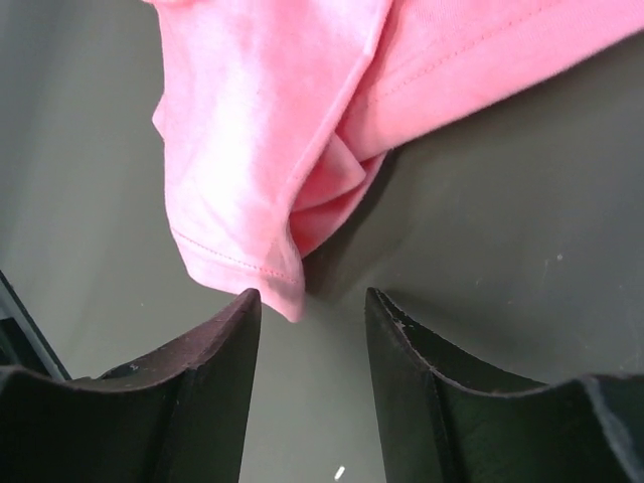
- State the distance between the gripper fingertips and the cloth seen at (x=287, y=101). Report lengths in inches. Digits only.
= 2.8
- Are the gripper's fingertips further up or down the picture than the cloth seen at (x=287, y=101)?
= down
